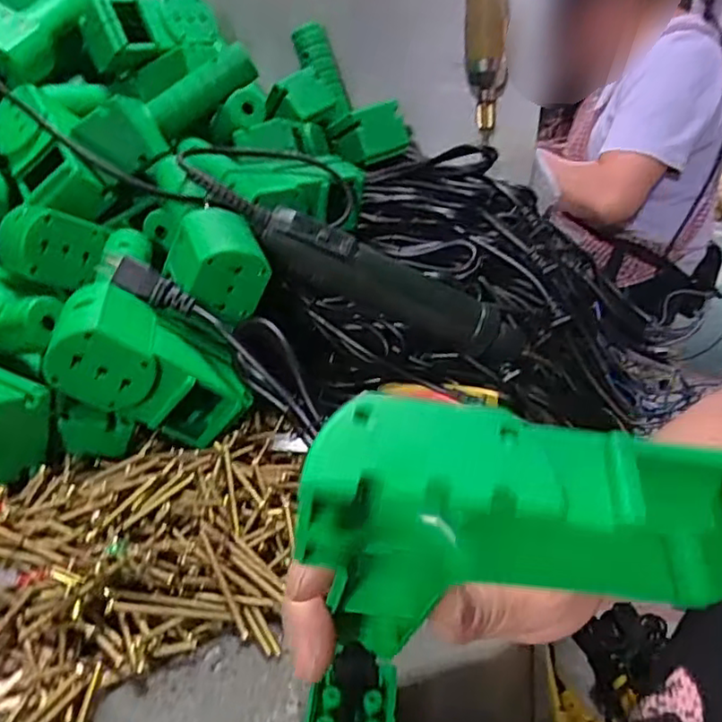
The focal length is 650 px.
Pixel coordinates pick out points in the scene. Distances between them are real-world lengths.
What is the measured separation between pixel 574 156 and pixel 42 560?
1.207 m

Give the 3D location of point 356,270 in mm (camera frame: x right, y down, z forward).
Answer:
(-3, -64, 462)

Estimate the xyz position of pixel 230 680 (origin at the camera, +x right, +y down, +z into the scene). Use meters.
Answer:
(-0.057, 0.139, 0.283)

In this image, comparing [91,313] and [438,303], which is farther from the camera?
[438,303]

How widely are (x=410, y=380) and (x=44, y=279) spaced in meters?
0.274

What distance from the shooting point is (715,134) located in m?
1.142

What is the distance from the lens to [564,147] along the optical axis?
4.244 feet

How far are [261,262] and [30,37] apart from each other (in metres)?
0.334

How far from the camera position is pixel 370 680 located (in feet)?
0.849

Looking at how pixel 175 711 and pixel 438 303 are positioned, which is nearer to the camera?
pixel 175 711

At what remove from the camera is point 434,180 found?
600mm

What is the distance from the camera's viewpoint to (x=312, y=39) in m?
0.668

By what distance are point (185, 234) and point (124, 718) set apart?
27.1 cm

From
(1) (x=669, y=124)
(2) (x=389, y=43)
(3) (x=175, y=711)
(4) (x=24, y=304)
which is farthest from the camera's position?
(1) (x=669, y=124)

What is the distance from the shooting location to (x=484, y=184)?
579 millimetres

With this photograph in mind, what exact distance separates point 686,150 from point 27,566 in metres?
1.200

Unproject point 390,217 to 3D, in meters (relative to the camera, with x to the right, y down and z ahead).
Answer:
(0.026, -0.131, 0.593)

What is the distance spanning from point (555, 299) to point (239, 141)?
29.6 centimetres

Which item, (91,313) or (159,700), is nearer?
(159,700)

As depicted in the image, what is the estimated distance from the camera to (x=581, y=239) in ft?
4.322

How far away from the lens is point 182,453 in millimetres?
371

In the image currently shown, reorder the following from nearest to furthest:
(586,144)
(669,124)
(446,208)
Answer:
(446,208) < (669,124) < (586,144)

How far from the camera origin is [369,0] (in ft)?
2.402
